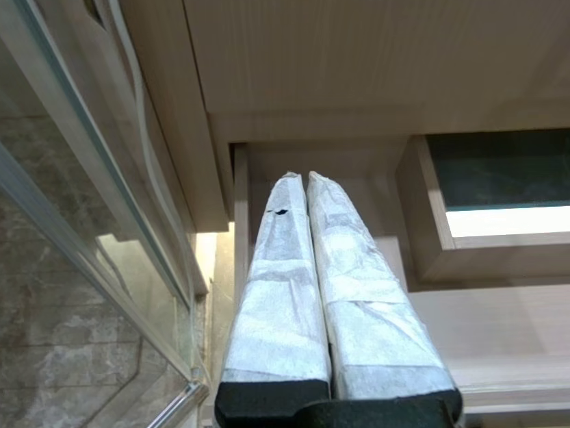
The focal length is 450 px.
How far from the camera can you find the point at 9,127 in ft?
0.91

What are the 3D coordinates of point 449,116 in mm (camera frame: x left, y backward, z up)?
(-200, -549, 119)

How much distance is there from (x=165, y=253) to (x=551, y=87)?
0.53 metres

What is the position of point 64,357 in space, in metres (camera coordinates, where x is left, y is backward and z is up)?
(0.395, -0.774, -0.258)

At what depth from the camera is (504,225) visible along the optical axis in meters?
0.73

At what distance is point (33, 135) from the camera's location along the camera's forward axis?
0.31 meters

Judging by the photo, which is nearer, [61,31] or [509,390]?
[61,31]

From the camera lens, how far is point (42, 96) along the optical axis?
0.32m

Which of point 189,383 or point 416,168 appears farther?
point 189,383

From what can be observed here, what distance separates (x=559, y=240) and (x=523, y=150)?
31.4cm

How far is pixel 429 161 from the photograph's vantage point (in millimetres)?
608

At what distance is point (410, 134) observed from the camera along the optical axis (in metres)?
0.58

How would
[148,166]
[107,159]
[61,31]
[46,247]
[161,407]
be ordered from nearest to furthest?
[61,31] < [107,159] < [148,166] < [161,407] < [46,247]

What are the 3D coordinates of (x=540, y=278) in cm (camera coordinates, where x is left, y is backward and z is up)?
(-36.6, -65.0, -9.3)

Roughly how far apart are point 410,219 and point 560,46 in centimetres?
28.0

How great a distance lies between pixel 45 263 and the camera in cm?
86.4

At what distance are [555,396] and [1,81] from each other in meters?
0.68

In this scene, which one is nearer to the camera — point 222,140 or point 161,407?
point 222,140

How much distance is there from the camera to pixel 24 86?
299mm

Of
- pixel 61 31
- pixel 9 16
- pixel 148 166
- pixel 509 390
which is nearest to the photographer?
pixel 9 16

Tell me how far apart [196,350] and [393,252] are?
387mm

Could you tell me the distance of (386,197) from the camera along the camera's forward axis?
27.61 inches

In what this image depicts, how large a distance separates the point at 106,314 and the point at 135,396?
162mm
